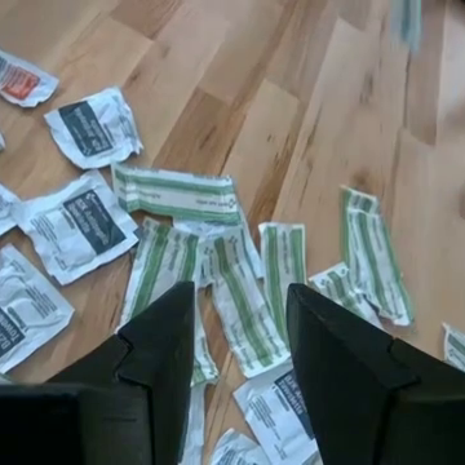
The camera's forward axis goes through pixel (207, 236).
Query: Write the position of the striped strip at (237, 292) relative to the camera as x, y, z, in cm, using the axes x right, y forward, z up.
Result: (1.8, 25.2, -3.4)
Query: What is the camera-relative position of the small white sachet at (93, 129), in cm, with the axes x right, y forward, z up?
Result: (-7.1, 26.2, 6.7)
